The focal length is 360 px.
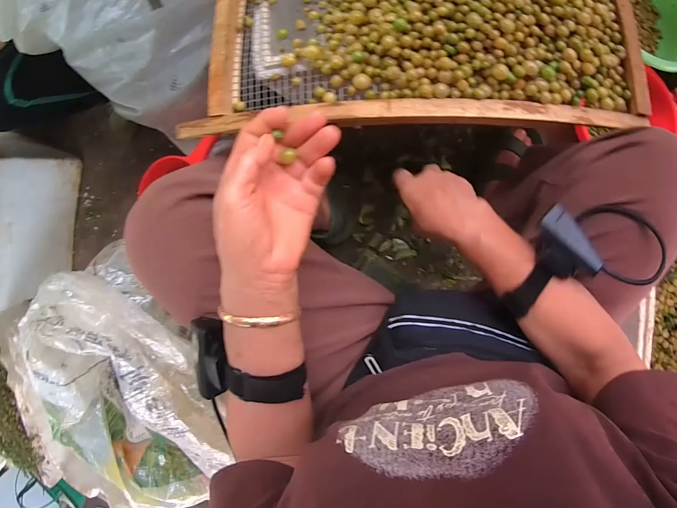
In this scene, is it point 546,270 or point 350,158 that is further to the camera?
point 350,158

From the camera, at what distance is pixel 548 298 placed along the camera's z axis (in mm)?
265

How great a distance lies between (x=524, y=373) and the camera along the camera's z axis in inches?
8.99

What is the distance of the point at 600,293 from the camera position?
0.272 m

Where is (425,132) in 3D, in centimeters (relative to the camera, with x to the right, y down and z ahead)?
(15.6, -22.4, 62.5)

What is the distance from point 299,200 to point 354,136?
434 millimetres

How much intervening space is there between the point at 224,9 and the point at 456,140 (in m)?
0.461

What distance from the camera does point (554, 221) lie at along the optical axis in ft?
0.864

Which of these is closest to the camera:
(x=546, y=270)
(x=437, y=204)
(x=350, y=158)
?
(x=546, y=270)

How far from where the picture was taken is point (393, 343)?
324 millimetres

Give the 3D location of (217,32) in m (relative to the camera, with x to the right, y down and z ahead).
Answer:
(-0.162, -0.270, 0.372)

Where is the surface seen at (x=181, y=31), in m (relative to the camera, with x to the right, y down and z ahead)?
(-0.244, -0.316, 0.418)

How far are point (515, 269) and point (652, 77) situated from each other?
0.601 metres

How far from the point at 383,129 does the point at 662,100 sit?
1.901ft

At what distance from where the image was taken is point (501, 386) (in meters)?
0.221

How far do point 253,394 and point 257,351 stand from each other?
1.64 inches

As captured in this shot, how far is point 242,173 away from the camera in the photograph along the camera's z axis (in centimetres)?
22.4

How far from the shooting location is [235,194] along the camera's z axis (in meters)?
0.225

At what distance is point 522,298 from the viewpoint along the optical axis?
0.280 m

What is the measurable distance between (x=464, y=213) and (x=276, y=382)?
21.7 cm

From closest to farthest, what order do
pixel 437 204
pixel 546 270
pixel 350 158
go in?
pixel 546 270 < pixel 437 204 < pixel 350 158

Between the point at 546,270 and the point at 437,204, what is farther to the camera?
the point at 437,204
